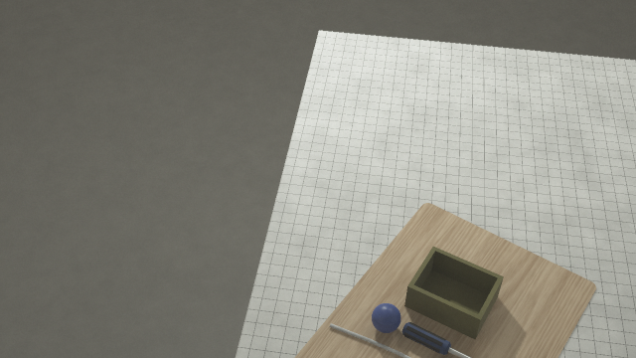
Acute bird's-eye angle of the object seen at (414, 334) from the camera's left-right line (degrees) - 31 degrees
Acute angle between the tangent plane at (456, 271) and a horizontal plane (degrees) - 90 degrees
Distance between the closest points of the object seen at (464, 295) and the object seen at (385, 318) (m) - 0.027 meters
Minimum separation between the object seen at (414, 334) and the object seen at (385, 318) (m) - 0.006 meters
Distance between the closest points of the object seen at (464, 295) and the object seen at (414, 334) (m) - 0.030 meters
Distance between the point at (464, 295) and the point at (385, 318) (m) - 0.148 meters
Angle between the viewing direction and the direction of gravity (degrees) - 45 degrees
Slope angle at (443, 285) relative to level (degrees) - 0 degrees
